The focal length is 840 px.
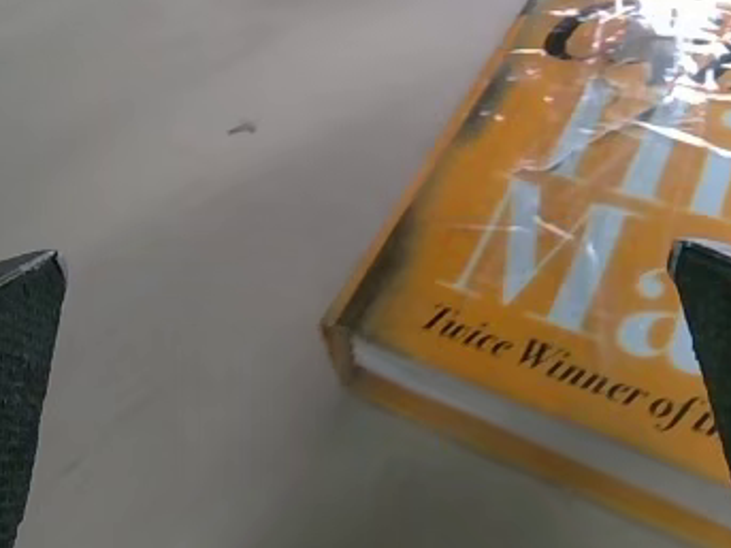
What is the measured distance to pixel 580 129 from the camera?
17.7 cm

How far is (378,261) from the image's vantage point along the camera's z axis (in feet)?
0.536

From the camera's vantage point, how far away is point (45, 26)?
282 mm

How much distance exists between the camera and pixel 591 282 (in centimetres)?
15.4

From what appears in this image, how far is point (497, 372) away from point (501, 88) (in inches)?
2.79

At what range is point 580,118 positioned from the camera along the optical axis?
17.8cm

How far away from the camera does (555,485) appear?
0.518ft

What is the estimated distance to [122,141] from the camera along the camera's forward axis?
241 millimetres

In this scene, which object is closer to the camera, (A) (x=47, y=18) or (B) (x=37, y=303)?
(B) (x=37, y=303)

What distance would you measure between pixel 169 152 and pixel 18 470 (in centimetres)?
16.1

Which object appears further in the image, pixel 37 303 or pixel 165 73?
pixel 165 73

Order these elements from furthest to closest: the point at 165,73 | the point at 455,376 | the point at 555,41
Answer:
1. the point at 165,73
2. the point at 555,41
3. the point at 455,376

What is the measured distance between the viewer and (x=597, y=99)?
0.181 metres

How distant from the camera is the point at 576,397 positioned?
0.142 meters

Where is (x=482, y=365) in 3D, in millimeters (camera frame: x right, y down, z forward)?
(20, 15, 148)

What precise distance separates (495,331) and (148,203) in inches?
4.42

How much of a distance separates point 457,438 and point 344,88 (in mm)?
117

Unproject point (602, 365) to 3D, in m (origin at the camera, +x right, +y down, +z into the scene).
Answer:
(0.039, 0.015, 0.145)

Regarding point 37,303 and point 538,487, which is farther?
point 538,487

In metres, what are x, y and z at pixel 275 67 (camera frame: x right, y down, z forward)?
(-0.027, -0.064, 0.253)

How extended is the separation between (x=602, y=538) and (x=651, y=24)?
11.3cm

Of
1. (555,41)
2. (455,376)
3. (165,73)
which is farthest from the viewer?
(165,73)
